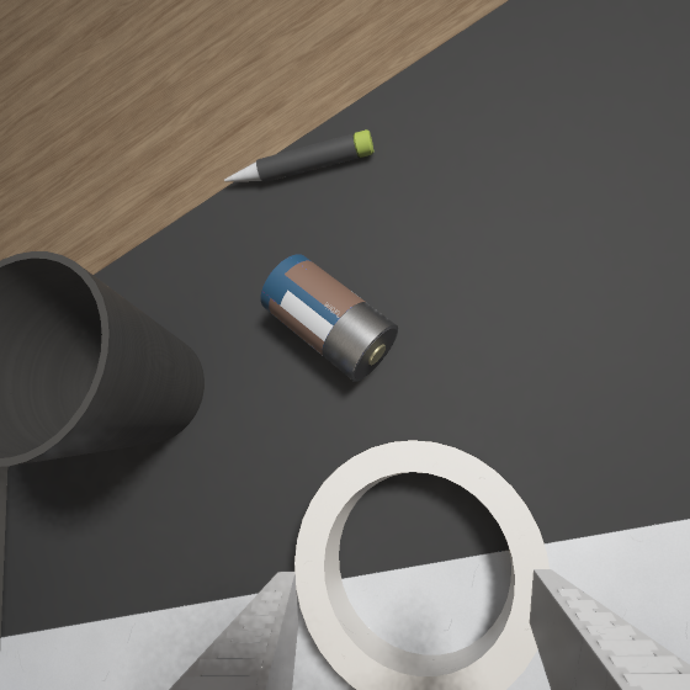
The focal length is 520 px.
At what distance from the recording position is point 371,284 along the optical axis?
0.872ft

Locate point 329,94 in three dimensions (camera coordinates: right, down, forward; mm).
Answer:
(-35, -562, 1154)

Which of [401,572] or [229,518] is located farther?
[229,518]

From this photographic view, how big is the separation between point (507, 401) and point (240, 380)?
0.440 feet

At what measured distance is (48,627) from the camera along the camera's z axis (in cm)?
26.7

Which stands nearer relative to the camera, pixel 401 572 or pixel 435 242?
pixel 401 572

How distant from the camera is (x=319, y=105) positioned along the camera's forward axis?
1154mm

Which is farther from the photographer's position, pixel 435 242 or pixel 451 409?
pixel 435 242

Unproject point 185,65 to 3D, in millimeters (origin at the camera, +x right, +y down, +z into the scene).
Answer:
(-397, -694, 1280)

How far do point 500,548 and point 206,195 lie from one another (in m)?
1.113

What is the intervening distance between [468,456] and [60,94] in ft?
5.177

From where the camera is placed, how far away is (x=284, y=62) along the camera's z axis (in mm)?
1206

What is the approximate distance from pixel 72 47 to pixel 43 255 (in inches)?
61.05

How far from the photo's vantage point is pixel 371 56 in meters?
1.149

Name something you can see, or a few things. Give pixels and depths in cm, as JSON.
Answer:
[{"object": "marker", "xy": [307, 158], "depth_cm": 27.9}, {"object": "battery", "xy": [328, 317], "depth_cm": 23.2}]

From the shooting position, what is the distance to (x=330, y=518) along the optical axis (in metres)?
0.219

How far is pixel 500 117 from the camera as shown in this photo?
26.9 centimetres

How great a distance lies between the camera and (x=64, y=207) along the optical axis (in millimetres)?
1274
